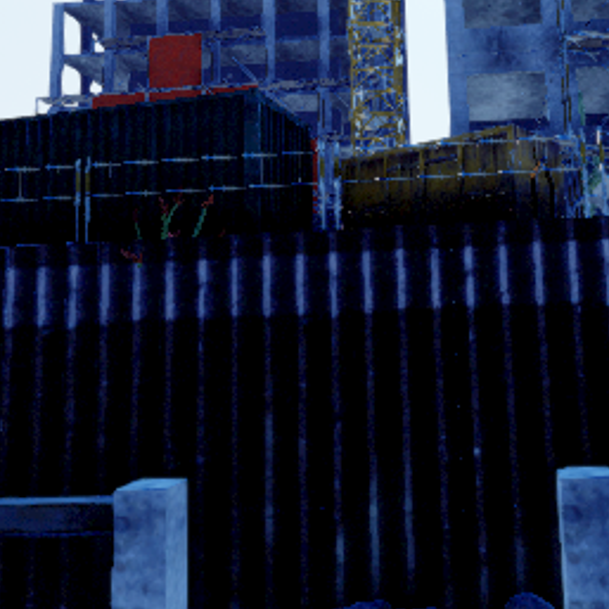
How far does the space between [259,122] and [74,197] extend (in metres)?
3.15

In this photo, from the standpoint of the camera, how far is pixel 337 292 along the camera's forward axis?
11.3 m

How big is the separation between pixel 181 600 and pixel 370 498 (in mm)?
2838

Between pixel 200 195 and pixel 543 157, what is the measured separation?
5834mm

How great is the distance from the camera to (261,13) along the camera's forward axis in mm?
58053

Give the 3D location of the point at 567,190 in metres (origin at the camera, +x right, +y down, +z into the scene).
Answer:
(9.38, -4.08, 25.50)

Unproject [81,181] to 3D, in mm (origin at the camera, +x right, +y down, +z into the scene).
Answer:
(-3796, -2271, 14042)

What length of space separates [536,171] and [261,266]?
438 cm

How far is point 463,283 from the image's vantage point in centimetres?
1087

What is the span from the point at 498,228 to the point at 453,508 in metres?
4.00

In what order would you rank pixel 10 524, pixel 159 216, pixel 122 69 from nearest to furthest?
pixel 10 524
pixel 159 216
pixel 122 69

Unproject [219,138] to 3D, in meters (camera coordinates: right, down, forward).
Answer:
(-1.36, -2.88, 13.02)

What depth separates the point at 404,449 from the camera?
1099 centimetres

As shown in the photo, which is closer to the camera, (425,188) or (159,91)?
(425,188)

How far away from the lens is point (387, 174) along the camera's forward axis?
524 inches

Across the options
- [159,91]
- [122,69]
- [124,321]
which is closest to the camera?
[124,321]

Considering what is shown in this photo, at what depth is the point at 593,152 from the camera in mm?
24424

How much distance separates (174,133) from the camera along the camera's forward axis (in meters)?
13.4

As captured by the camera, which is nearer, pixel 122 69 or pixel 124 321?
pixel 124 321

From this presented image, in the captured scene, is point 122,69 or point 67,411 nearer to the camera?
point 67,411

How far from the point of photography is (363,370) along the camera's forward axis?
1120 centimetres

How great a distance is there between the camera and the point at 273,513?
37.5 feet

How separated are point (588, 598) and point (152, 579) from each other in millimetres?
4767
